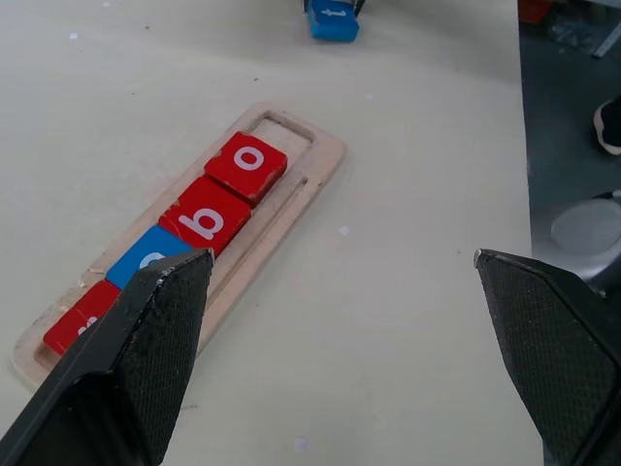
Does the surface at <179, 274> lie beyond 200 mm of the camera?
no
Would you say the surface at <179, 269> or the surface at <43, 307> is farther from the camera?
In terms of distance to the camera, between the surface at <179, 269> and the surface at <43, 307> the larger belongs to the surface at <43, 307>.
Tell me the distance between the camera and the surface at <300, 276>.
In this image, the depth of the surface at <300, 276> is roughly 173 mm.
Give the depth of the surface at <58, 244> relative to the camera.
The z-distance from the camera to the surface at <58, 244> is 166 mm.
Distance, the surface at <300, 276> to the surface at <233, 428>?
As the crow flies, the surface at <300, 276> to the surface at <233, 428> is 67 mm.
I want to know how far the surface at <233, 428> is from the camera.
From where the picture was taken, the surface at <233, 428> is about 141 mm away.
